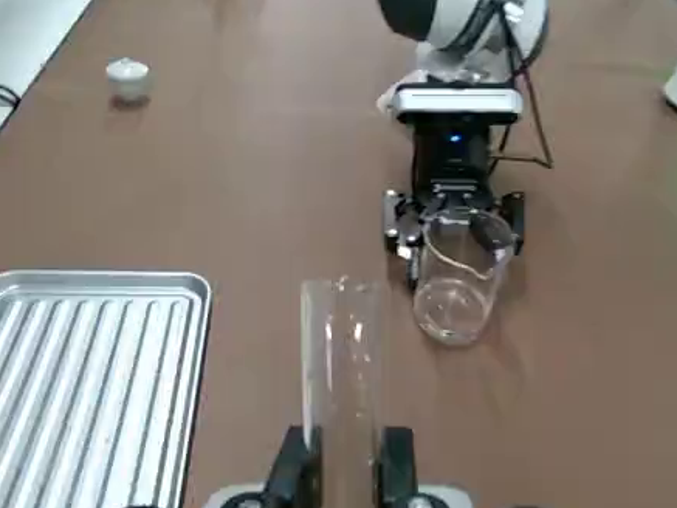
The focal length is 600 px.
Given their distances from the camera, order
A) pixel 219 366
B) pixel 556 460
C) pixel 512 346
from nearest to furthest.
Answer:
pixel 556 460, pixel 219 366, pixel 512 346

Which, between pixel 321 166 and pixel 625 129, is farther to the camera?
pixel 625 129

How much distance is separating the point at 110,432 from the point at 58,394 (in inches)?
2.26

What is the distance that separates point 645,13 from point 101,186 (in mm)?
1144

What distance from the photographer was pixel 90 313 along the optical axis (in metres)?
0.533

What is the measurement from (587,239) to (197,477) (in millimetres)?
473

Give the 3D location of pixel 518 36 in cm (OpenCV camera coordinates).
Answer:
(17.7, -21.4, 58.2)

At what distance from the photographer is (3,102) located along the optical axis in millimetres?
792

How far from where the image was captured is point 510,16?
0.574 m

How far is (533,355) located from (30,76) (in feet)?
2.467

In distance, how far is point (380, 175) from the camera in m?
0.720

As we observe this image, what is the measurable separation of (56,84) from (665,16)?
116.4cm

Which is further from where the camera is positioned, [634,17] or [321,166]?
[634,17]

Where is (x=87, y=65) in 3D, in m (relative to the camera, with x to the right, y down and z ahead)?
(-0.351, -0.265, 0.874)

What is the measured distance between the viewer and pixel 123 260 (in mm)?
587

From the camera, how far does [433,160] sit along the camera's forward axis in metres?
0.591

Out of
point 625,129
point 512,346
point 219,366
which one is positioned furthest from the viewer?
point 625,129

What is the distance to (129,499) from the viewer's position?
0.413 metres

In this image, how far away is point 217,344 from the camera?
1.708 ft

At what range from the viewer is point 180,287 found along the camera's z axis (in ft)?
1.838

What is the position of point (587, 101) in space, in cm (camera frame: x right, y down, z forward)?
(38.3, -23.5, 89.9)

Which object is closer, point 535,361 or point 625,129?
point 535,361

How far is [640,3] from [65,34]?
44.73 inches
